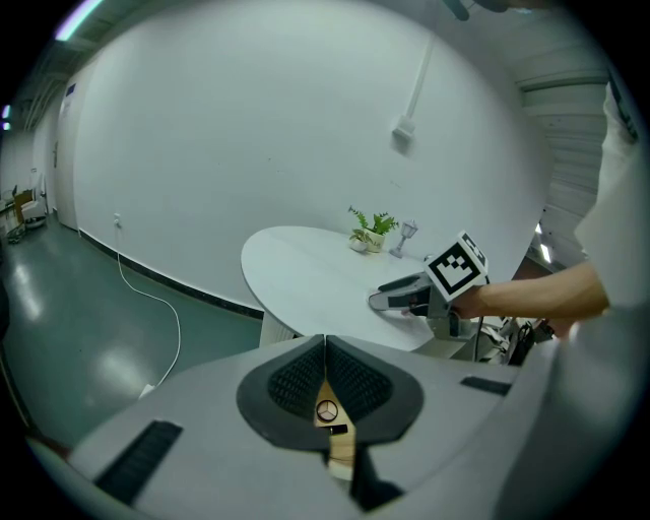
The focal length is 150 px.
[request] Which is closest to the camera between the surface at (248, 324) and the surface at (376, 359)?
[reply] the surface at (376, 359)
[request] Which is closest to the camera between the surface at (358, 185) and the surface at (454, 235)?
[reply] the surface at (358, 185)
[request] Which is closest to the camera between the surface at (339, 316) and the surface at (228, 343)?
[reply] the surface at (339, 316)
